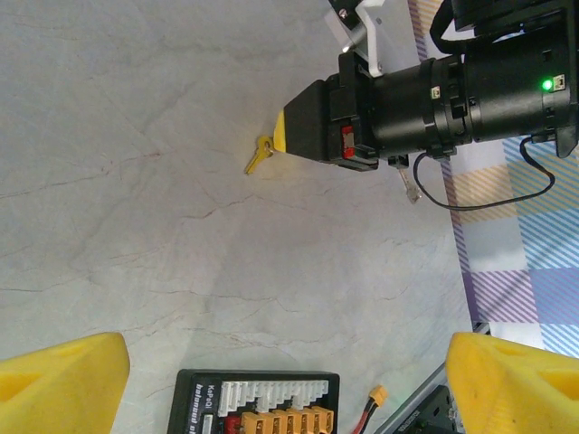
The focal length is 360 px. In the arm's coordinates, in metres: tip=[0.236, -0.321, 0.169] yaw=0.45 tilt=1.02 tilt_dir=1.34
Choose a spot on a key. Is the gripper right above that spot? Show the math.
Key: at (260, 155)
Going straight down, the gripper lands at: (92, 334)
Error right in the image ≈ 0.112 m
Error up in the image ≈ 0.139 m
Image right, in the arm's axes = (cos(yaw), sin(yaw)) = (cos(0.45), sin(0.45)) = (0.900, 0.435)
Image up, in the arm's axes = (-sin(yaw), cos(yaw)) = (-0.435, 0.900)
Move = error right · image right + error up · image up = 0.112 · (0.900, 0.435) + 0.139 · (-0.435, 0.900) = (0.040, 0.174) m
New position = tip + move = (0.236, -0.321) + (0.040, 0.174) = (0.276, -0.147) m
Length of the move = √(0.040² + 0.174²) = 0.179 m
Lined up (within 0.02 m)? 0.179 ≥ 0.02, so no
